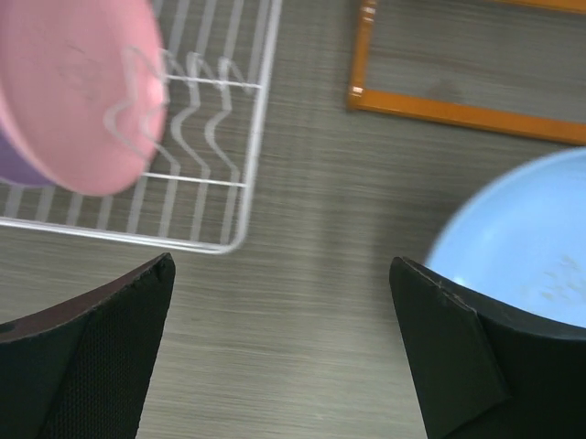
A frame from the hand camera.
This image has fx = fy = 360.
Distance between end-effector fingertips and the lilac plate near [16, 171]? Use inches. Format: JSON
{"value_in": 9.6}

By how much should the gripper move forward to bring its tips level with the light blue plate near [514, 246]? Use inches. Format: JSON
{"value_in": 2.2}

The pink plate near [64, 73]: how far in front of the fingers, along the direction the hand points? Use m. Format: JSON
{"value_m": 0.176}

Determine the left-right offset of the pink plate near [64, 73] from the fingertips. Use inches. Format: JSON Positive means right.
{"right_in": -6.6}

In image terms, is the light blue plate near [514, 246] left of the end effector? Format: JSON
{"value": false}

